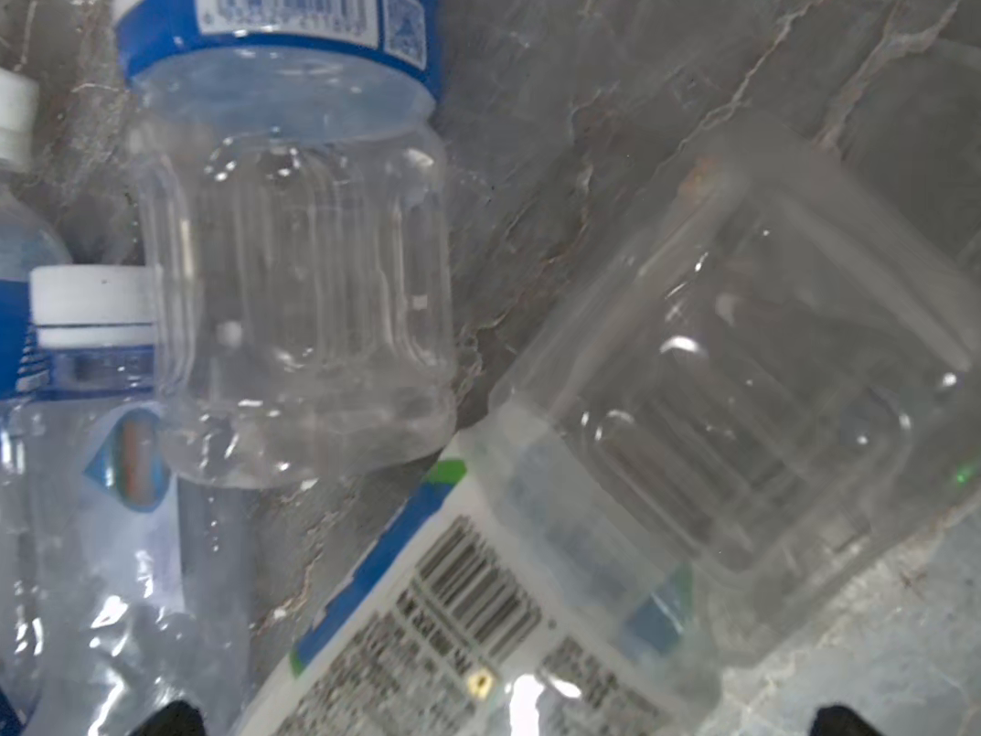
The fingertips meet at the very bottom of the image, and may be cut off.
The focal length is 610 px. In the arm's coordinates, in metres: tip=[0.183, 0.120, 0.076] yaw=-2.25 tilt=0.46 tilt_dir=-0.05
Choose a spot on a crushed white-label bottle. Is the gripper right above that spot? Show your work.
Crushed white-label bottle: pixel (526, 638)
Going straight down, the gripper lands at: (511, 707)
Gap right in the image ≈ 0.002 m
Gap up in the image ≈ 0.012 m
Image right, in the arm's axes = (cos(yaw), sin(yaw)) = (cos(-2.25), sin(-2.25)) = (-0.628, -0.778)
Image up, in the arm's axes = (-sin(yaw), cos(yaw)) = (0.778, -0.628)
Move = gap right × image right + gap up × image up = 0.002 × (-0.628, -0.778) + 0.012 × (0.778, -0.628) = (0.008, -0.009) m
Goal = tip + move = (0.183, 0.120) + (0.008, -0.009) = (0.191, 0.111) m
Length of the move = √(0.008² + (-0.009)²) = 0.012 m
Lined up (within 0.02 m)? 0.012 < 0.02, so yes
